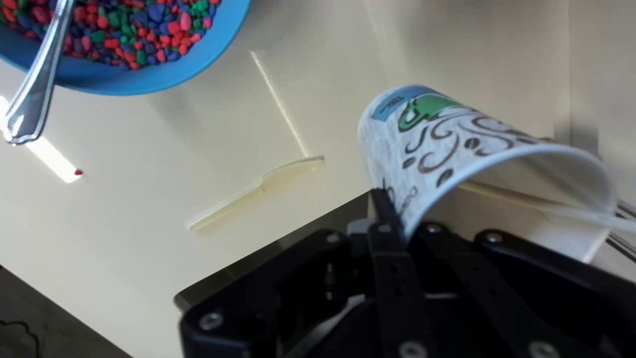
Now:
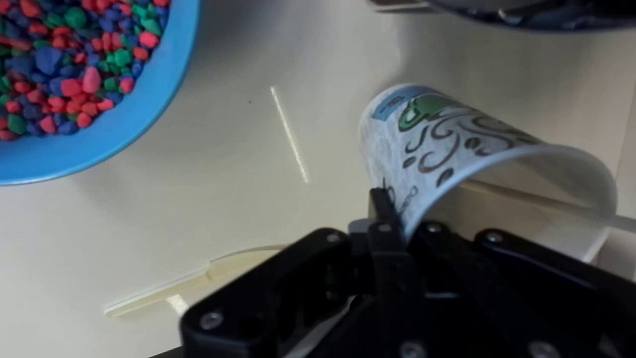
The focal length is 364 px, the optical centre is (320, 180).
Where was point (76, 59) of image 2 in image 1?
[172, 10]
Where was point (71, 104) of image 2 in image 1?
[174, 39]
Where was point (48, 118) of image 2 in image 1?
[160, 51]
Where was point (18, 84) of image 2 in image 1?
[140, 30]
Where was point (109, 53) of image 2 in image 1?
[193, 3]
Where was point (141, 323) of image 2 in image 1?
[214, 236]
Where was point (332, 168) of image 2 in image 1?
[345, 87]
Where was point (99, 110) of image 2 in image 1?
[191, 42]
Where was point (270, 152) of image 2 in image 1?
[298, 78]
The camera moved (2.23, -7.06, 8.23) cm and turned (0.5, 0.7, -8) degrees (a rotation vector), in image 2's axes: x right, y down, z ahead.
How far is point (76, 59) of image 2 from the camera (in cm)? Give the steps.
Match in image 1: (172, 10)
Lens distortion: small
Corrected for the turn = (172, 10) rotated by (-0.5, -0.7, 8) degrees = (192, -6)
Disparity in x = 192 − 76 = 116 px
Pixels from centre = 192 − 320 = -128 px
Depth = (focal length × move right − pixels from centre × move ahead) / disparity = (364 × 2.23 − (-128) × 8.23) / 116 = (811.72 − (-1053.44)) / 116 = 1865.16 / 116 = 16.1 cm
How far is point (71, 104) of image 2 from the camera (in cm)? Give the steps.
Match in image 1: (174, 39)
Lens distortion: small
Corrected for the turn = (174, 39) rotated by (-0.5, -0.7, 8) degrees = (190, 23)
Disparity in x = 190 − 71 = 119 px
Pixels from centre = 190 − 320 = -130 px
Depth = (focal length × move right − pixels from centre × move ahead) / disparity = (364 × 2.23 − (-130) × 8.23) / 119 = (811.72 − (-1069.9)) / 119 = 1881.62 / 119 = 15.8 cm
